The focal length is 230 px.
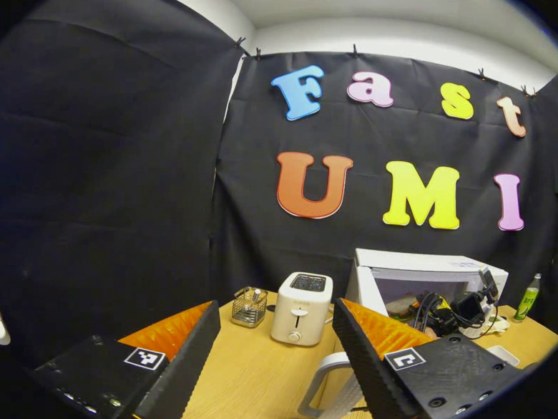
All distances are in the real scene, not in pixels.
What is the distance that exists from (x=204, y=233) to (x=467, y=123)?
1.334m

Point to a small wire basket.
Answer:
(249, 306)

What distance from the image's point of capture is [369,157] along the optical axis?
872 mm

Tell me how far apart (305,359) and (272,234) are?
1.923 ft

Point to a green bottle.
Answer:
(528, 296)

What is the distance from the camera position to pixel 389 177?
84.3 centimetres

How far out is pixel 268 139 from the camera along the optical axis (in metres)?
0.956

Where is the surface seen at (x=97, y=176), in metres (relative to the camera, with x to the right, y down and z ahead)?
(-0.575, -0.114, 0.550)

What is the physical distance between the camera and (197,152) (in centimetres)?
85.0

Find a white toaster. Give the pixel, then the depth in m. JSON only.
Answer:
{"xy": [301, 307], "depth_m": 0.435}

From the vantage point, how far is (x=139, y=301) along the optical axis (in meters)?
0.675

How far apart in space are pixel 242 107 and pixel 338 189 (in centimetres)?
62.2

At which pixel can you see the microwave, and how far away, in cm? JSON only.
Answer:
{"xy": [428, 277], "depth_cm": 37.6}

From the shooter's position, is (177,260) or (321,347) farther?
(177,260)

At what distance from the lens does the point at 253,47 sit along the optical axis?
1.110 metres

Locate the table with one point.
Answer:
(249, 388)

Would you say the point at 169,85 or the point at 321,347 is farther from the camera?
the point at 169,85

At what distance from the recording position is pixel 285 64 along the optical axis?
0.986 metres

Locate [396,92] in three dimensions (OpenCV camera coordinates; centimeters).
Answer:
(56.6, -64.0, 85.9)

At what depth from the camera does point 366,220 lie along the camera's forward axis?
0.847 metres

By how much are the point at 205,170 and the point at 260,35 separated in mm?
1231
